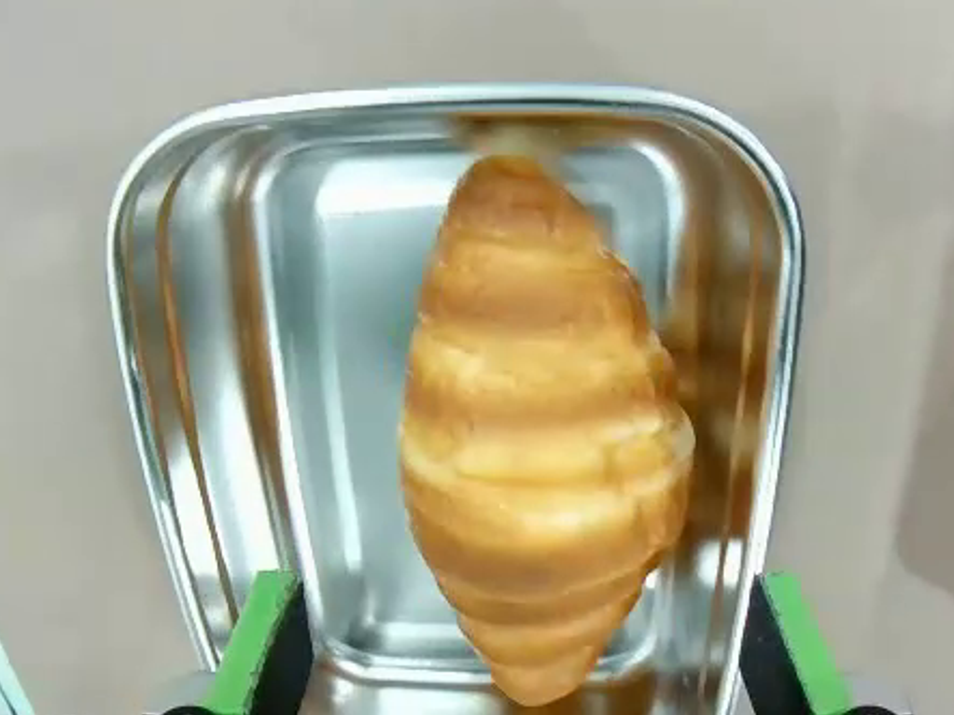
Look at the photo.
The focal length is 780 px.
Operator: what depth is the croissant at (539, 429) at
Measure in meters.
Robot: About 0.155 meters.
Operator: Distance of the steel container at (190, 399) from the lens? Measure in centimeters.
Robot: About 15.9 centimeters.
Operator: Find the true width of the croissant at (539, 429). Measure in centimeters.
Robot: About 6.3 centimeters.
